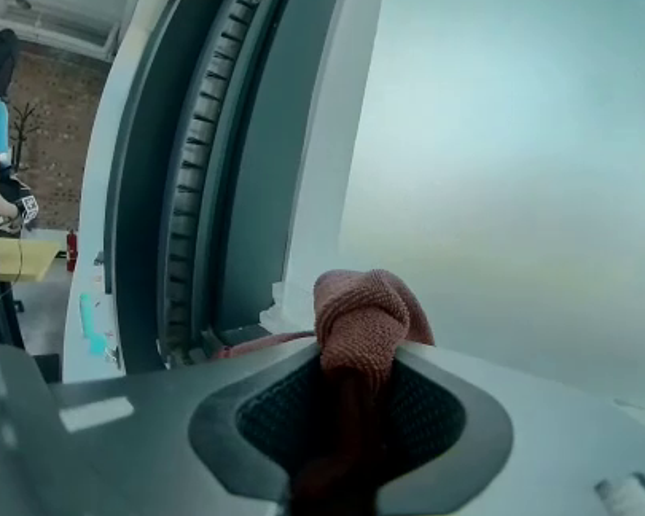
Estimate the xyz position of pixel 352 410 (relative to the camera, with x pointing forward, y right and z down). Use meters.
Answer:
(0.088, 0.010, 0.060)

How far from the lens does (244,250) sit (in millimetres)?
165

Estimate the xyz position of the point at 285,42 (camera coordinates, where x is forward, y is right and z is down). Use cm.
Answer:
(13.0, -3.1, -14.8)

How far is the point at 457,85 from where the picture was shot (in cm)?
9.6

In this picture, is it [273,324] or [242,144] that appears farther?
[273,324]

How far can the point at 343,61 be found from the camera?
0.15 m

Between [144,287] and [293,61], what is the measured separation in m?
0.20

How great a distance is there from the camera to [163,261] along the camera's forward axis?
5.74 inches

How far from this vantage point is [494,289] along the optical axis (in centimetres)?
9.6

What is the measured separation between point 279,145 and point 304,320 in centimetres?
12.9

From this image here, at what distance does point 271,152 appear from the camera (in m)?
0.16

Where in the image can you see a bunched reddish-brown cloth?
(362,317)

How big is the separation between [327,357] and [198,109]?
151 millimetres

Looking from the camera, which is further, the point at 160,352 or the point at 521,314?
the point at 160,352

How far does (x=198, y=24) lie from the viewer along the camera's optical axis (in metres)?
0.12

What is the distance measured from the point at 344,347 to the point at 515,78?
149mm

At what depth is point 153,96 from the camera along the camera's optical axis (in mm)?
126
